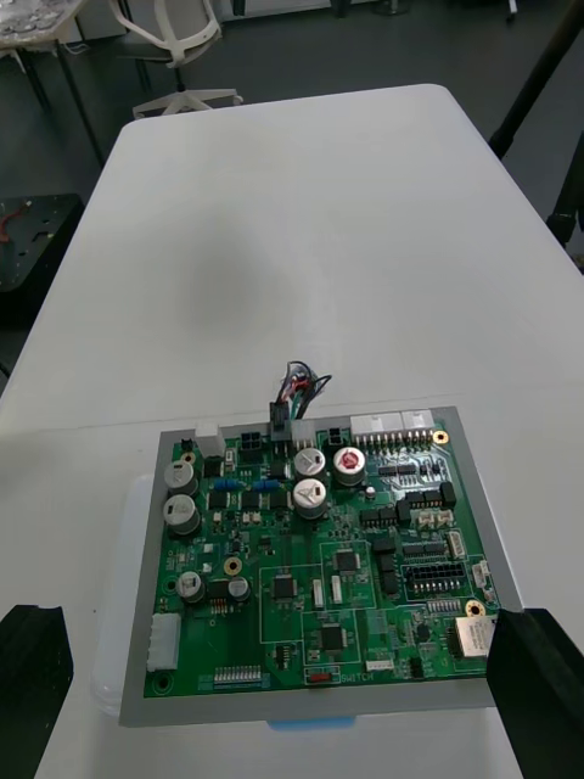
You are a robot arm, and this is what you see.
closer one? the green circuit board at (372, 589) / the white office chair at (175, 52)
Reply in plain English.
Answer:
Of the two, the green circuit board at (372, 589) and the white office chair at (175, 52), the one nearest the camera is the green circuit board.
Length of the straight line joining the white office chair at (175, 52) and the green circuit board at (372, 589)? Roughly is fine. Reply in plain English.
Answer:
As the crow flies, the white office chair at (175, 52) to the green circuit board at (372, 589) is 3098 millimeters.
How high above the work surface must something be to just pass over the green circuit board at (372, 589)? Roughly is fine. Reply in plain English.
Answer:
Measured up from the work surface, the highest point of the green circuit board at (372, 589) is at 153 millimeters.
